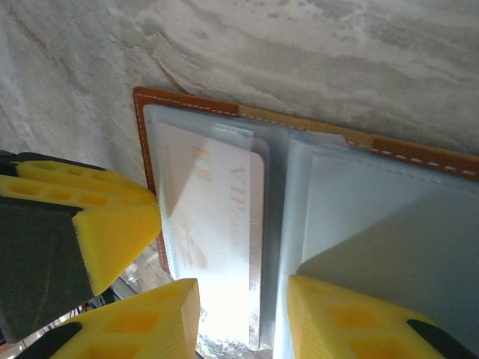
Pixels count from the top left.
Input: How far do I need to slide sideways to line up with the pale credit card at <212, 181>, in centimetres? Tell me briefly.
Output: Should be 1.1 cm to the left.
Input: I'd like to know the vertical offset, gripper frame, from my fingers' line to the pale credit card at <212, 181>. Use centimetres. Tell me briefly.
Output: I'd say 2.8 cm up.
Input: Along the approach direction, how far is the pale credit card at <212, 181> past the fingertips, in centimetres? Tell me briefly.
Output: Something like 2.3 cm.
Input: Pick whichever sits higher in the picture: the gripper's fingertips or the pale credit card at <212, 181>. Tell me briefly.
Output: The pale credit card at <212, 181> is higher in the picture.
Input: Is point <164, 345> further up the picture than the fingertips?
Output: No.
